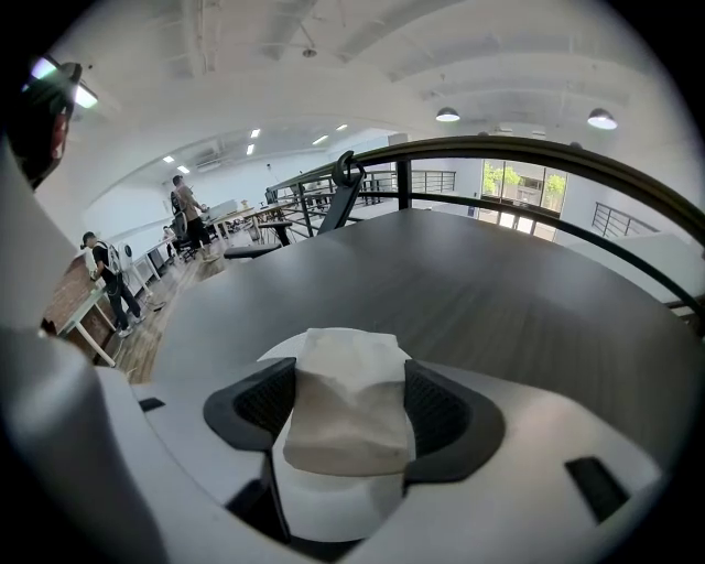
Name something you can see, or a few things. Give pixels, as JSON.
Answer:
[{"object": "tissue", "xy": [347, 409]}]

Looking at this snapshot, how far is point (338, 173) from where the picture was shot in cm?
74.5

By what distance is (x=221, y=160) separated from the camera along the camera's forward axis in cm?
518.2

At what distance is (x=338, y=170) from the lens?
0.74m
